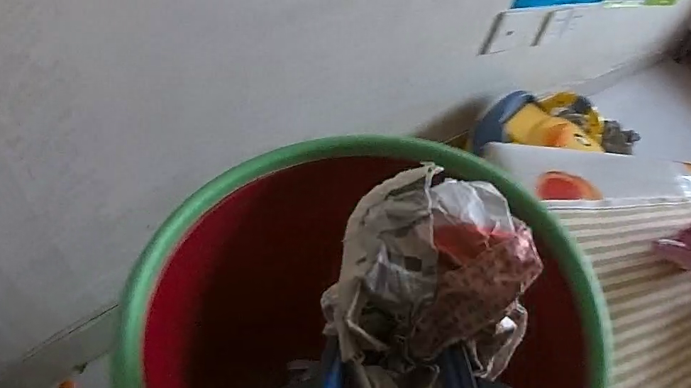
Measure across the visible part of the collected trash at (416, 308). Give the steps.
Physical size: about 4.9 cm
Endpoints: (338, 281), (518, 343)
Apparent size = sqrt((518 - 338)^2 + (343 - 281)^2) = 190 px
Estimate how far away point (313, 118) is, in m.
0.54
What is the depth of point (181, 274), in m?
0.21
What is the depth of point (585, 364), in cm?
21.1
